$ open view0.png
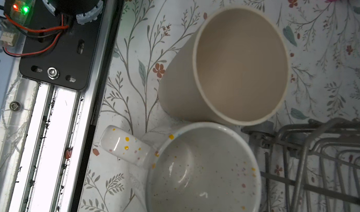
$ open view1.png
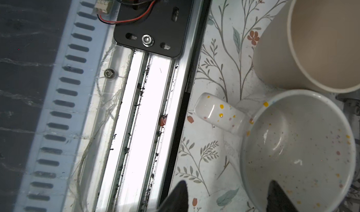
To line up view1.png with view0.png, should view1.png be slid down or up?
Down.
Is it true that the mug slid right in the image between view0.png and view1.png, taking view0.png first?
Yes.
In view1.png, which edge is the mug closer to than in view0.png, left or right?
Right.
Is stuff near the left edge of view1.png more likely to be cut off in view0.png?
Yes.
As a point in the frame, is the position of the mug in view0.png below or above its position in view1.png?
Below.
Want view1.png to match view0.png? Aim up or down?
Up.
